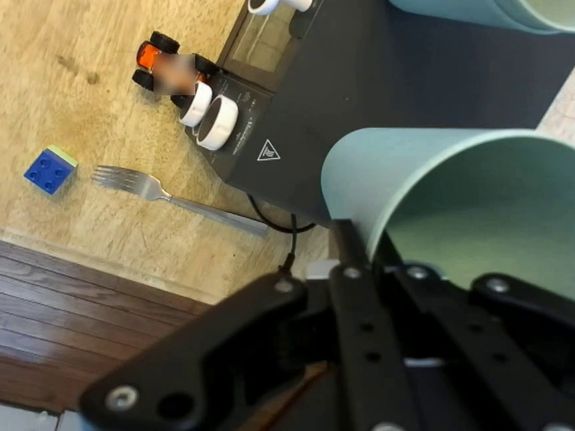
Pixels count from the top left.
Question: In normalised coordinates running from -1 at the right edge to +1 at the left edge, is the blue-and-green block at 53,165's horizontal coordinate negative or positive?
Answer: positive

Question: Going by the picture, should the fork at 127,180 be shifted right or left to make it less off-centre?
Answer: right

